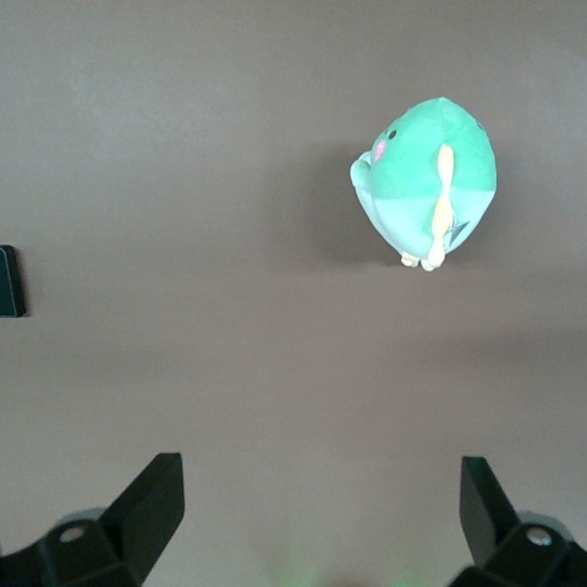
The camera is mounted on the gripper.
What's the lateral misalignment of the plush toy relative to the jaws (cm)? Best guess: 6.2 cm to the right.
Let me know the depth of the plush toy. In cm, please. About 35.7 cm from the camera.
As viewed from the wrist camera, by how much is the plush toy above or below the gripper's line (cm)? Shift 12.1 cm up to line up.
